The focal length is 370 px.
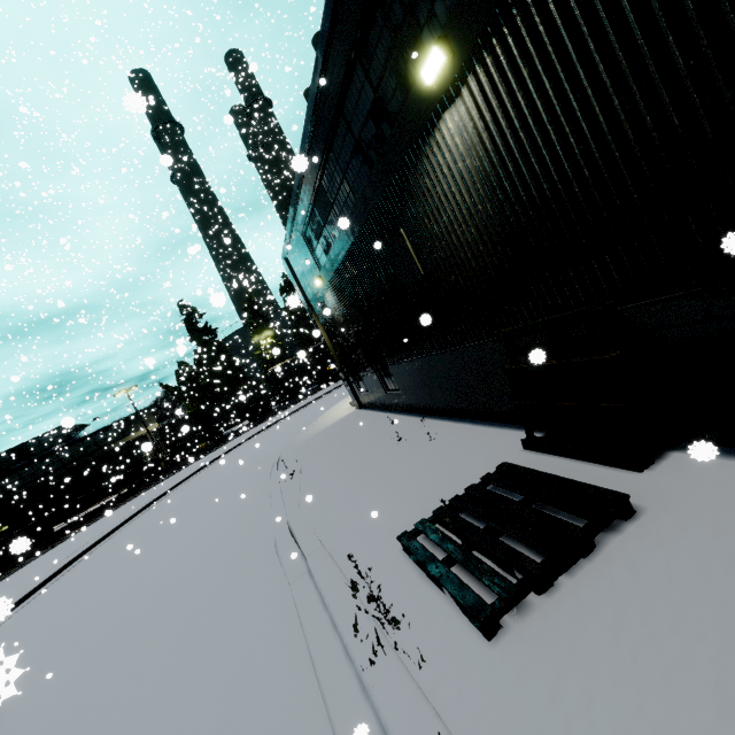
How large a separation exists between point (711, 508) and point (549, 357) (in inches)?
104

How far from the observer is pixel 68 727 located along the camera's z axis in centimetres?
520

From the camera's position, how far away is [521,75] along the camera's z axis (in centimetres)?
395

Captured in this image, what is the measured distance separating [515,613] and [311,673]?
7.82 feet

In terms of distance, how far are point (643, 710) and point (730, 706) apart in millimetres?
429

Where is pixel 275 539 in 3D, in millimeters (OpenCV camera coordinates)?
(-1990, 3696, 7910)

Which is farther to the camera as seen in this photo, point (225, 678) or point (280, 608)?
point (280, 608)

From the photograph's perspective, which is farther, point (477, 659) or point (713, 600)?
point (477, 659)

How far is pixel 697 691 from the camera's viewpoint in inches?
84.7

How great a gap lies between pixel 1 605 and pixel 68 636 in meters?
8.67

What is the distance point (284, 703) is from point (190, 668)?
2209 mm

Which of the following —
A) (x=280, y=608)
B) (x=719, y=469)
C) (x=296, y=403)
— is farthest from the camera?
(x=296, y=403)

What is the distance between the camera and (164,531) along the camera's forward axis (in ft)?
45.4

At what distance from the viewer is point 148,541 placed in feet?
44.3

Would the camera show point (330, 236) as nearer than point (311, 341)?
Yes

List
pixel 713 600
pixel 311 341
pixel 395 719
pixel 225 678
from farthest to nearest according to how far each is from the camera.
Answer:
pixel 311 341 > pixel 225 678 > pixel 395 719 > pixel 713 600

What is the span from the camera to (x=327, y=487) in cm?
884

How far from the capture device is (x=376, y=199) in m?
7.71

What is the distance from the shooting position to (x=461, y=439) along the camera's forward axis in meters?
7.68

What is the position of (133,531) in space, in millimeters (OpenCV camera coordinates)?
(-10682, 7480, 16797)

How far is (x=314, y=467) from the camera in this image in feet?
36.6

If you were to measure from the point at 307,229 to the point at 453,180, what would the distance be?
8372 millimetres

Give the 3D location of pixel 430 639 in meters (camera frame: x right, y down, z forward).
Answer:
(0.57, 2.49, 3.38)
